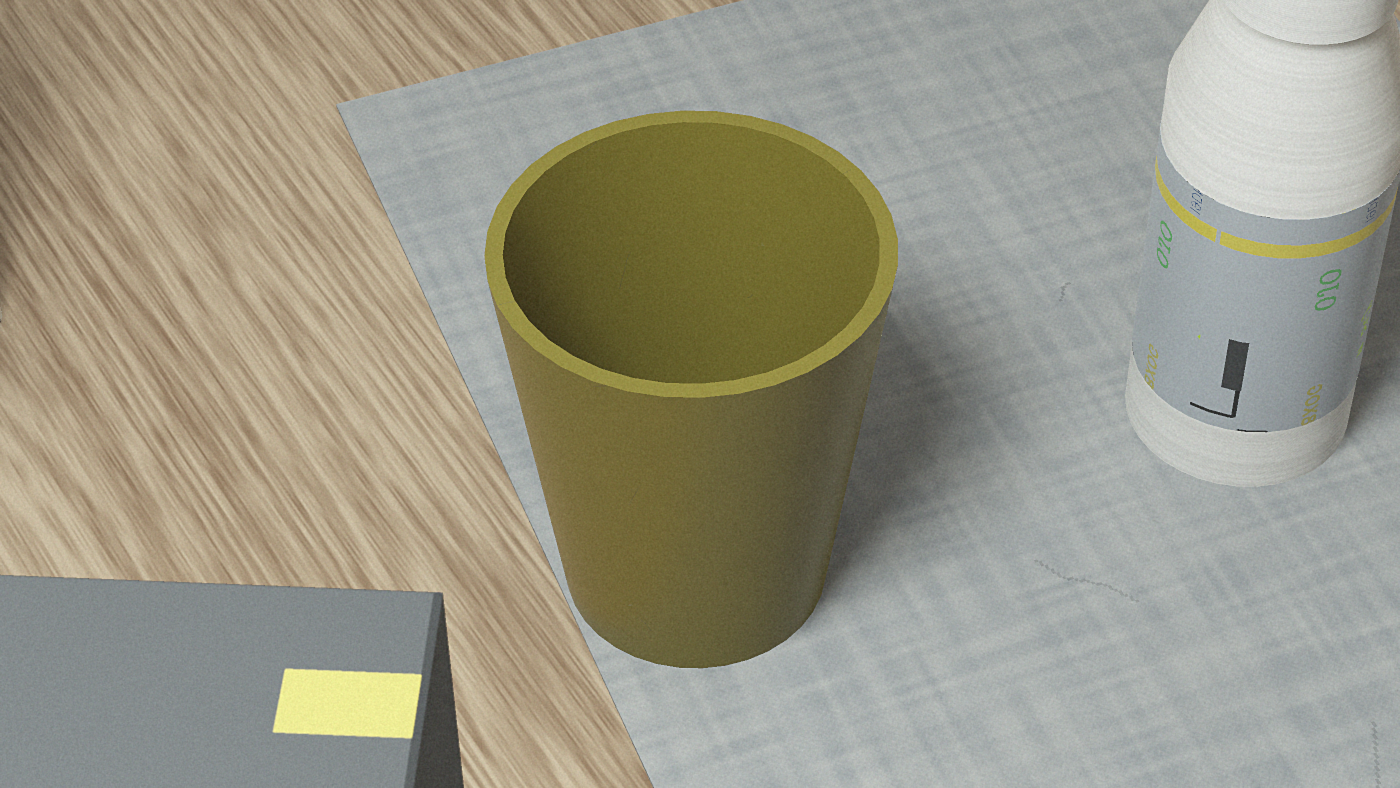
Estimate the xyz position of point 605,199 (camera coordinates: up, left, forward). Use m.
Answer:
(0.033, 0.016, 0.529)

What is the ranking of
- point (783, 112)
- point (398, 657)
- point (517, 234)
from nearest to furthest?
point (398, 657), point (517, 234), point (783, 112)

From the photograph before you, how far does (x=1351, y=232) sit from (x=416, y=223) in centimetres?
19.4

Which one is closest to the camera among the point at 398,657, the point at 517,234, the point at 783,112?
the point at 398,657

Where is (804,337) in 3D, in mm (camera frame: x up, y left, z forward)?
(10, -18, 541)

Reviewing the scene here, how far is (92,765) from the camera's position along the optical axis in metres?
0.296

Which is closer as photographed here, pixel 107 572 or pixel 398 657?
pixel 398 657

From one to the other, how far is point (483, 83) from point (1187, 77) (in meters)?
0.184

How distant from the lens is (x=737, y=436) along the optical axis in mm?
489

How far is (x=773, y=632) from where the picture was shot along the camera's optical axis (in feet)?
1.780

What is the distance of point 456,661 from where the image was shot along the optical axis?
54.7 cm

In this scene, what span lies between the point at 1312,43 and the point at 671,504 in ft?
0.423

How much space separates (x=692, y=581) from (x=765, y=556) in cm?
1.3

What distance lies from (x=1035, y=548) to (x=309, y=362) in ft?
0.478

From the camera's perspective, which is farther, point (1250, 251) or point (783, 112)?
point (783, 112)

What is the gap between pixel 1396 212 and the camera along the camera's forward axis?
62.3 centimetres

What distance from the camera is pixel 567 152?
1.701 ft

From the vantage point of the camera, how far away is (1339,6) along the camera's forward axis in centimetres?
49.8

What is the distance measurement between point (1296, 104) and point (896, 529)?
4.38 inches

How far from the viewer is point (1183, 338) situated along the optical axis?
21.77 inches

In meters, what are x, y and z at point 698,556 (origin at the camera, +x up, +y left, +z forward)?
(-0.027, 0.000, 0.515)

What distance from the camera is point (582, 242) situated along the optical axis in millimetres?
530
